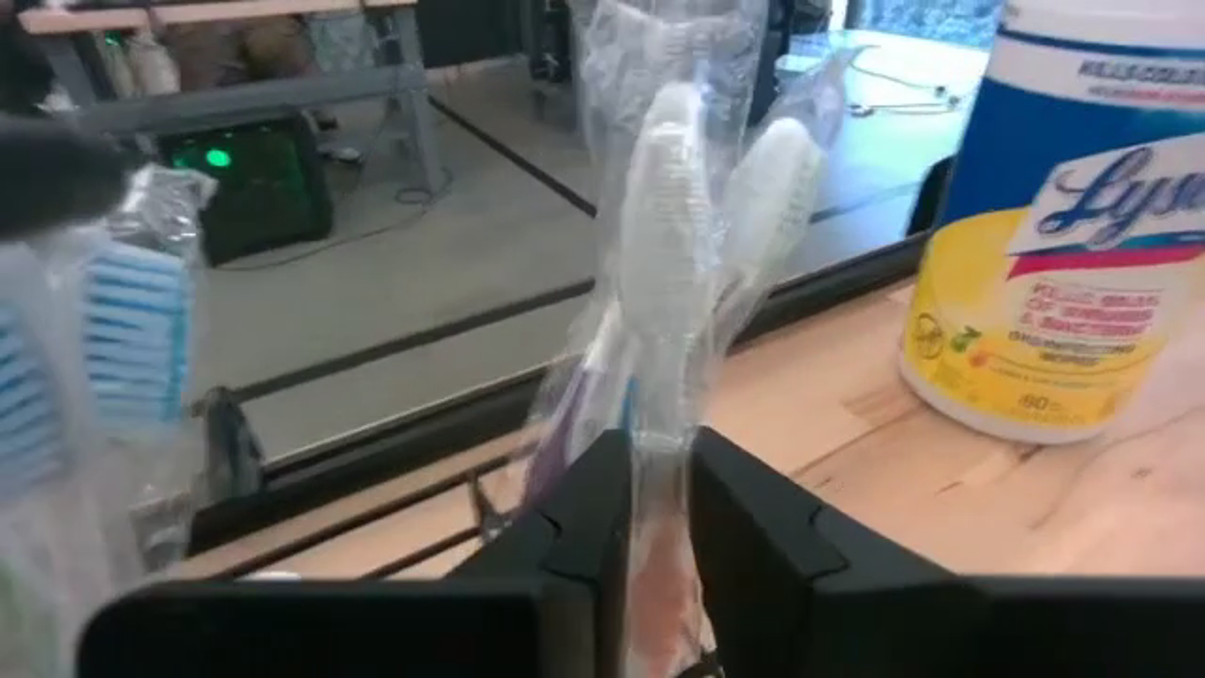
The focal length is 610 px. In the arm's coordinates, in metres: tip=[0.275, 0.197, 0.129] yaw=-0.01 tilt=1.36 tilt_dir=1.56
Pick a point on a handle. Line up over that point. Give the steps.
Handle: at (656, 481)
Going straight down, the gripper lands at: (662, 450)
Gap right in the image ≈ -0.002 m
Gap up in the image ≈ -0.012 m
Image right, in the arm's axes = (cos(yaw), sin(yaw)) = (cos(-0.01), sin(-0.01)) = (1.000, -0.010)
Image up, in the arm's axes = (-sin(yaw), cos(yaw)) = (0.010, 1.000)
Move = gap right × image right + gap up × image up = -0.002 × (1.000, -0.010) + (-0.012) × (0.010, 1.000) = (-0.002, -0.012) m
Target = tip + move = (0.275, 0.197) + (-0.002, -0.012) = (0.273, 0.185) m
Length of the move = √((-0.002)² + (-0.012)²) = 0.012 m
Lined up before the move (within 0.02 m)? 0.012 < 0.02, so yes
